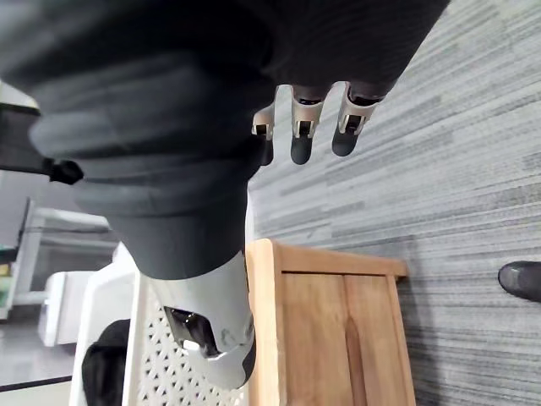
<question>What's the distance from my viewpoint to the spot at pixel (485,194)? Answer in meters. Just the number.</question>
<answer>0.522</answer>
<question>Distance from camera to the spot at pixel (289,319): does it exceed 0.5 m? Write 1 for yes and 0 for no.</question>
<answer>0</answer>
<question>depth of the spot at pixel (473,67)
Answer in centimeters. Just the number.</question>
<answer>57.2</answer>
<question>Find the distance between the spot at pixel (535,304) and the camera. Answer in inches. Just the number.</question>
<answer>17.5</answer>
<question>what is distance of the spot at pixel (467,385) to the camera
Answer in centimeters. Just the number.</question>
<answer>49.7</answer>
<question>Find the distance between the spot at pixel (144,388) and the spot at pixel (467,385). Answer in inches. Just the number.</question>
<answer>23.9</answer>
